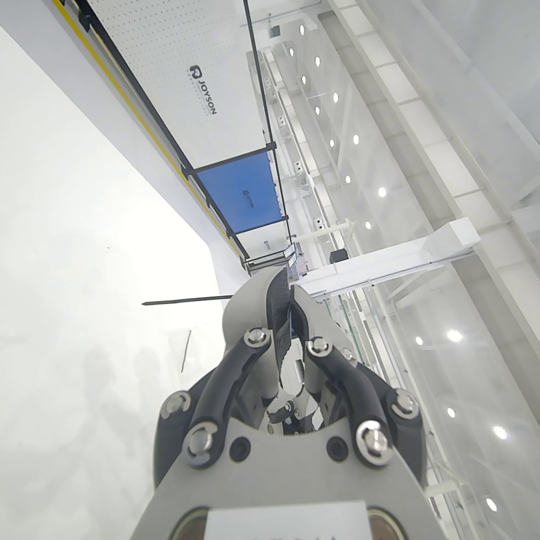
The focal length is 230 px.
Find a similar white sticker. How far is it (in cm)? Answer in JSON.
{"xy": [283, 522], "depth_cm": 4.8}
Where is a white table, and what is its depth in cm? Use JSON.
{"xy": [66, 254], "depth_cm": 26.1}
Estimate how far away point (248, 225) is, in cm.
307.3
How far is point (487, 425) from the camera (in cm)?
309.0
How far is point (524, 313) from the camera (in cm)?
231.3
